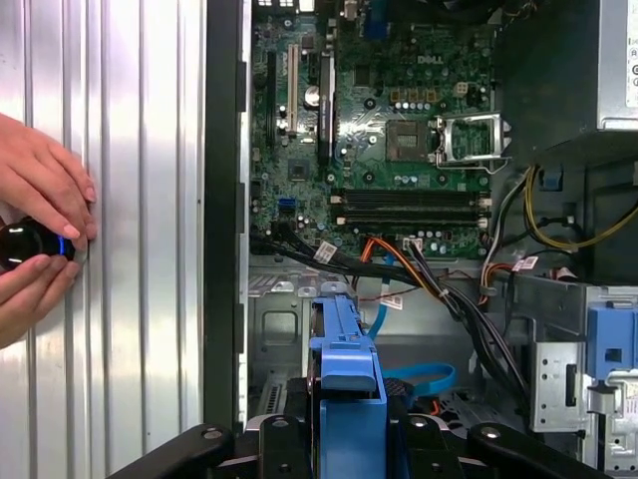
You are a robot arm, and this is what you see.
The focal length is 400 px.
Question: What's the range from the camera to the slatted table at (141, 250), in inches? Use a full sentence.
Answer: From the viewpoint of this photo, the slatted table at (141, 250) is 16.5 in away.

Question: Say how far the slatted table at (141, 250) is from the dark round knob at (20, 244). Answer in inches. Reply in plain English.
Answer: Straight-line distance, the slatted table at (141, 250) to the dark round knob at (20, 244): 4.1 in.

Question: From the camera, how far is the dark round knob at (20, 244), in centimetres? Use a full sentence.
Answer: The camera is separated from the dark round knob at (20, 244) by 36.5 cm.

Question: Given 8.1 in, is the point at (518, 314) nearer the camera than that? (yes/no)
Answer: no

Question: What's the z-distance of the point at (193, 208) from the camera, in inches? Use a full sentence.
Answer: The point at (193, 208) has a depth from the camera of 16.5 in.

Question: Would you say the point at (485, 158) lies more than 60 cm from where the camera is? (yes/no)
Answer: no

